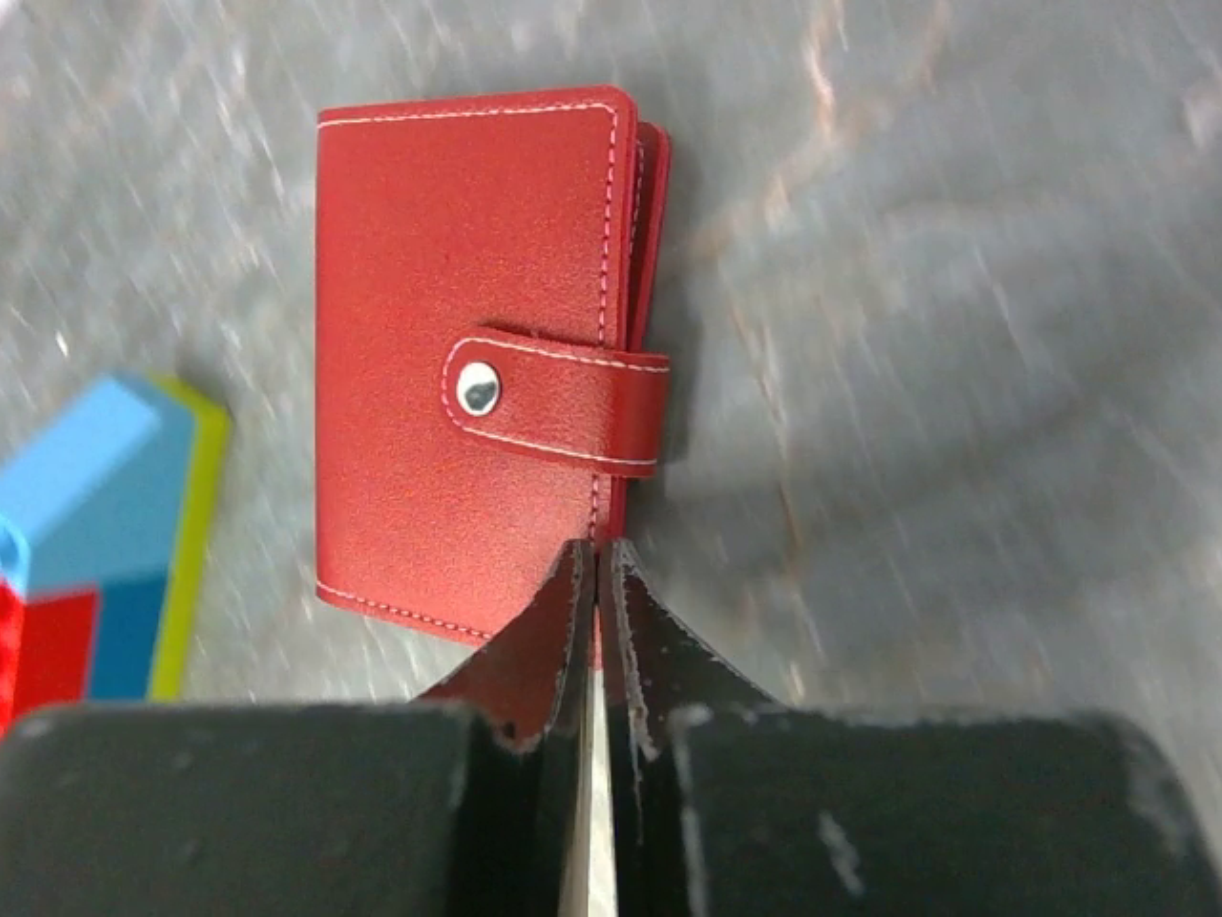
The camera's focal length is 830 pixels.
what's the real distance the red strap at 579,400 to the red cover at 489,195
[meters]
~0.04 m
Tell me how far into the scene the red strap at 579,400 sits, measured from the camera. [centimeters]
Depth: 14 cm.
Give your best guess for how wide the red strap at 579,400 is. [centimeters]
The red strap at 579,400: about 2 cm.
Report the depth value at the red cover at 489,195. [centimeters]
It's 15 cm away.
